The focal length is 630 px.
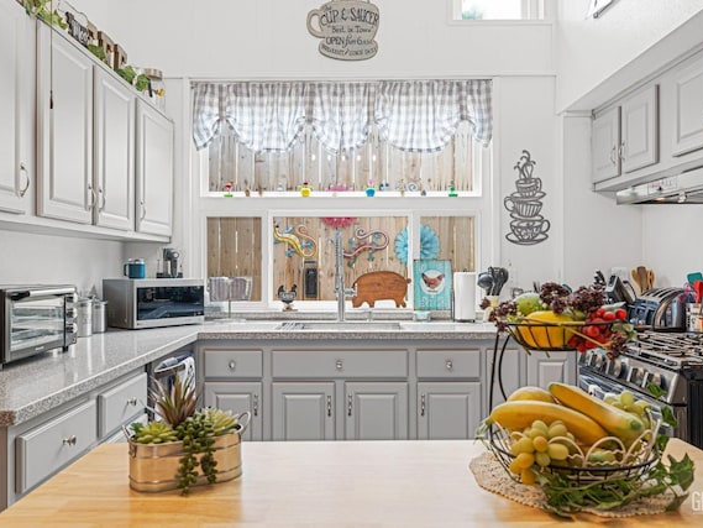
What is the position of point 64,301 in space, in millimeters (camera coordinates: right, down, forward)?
(-1123, 145, 2465)

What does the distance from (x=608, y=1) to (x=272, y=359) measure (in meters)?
2.49

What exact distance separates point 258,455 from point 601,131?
3.14m

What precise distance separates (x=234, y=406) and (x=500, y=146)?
2.28m

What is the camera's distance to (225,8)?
3.99 m

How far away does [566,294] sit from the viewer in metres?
1.16

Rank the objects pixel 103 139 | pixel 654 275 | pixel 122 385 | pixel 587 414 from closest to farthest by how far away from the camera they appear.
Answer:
1. pixel 587 414
2. pixel 122 385
3. pixel 103 139
4. pixel 654 275

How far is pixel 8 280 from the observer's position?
105 inches

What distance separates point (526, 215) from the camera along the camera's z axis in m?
4.02

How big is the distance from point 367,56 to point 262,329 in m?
1.85

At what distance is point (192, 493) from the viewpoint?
3.75 ft

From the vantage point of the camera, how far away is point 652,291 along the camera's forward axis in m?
3.44

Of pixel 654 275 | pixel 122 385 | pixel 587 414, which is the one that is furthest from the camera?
pixel 654 275

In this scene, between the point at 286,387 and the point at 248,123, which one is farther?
the point at 248,123

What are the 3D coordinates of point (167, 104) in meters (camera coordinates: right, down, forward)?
(-1.17, -1.01, 4.00)

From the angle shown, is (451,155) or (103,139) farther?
(451,155)

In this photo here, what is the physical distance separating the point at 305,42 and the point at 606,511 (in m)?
3.54

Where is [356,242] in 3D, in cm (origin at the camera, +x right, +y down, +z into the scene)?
(3, -14, 417)

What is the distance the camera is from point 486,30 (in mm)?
4006

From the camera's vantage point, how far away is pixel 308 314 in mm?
4044

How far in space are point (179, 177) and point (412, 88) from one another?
1.59 meters

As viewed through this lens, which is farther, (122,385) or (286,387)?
(286,387)

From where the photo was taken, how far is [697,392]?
7.24ft
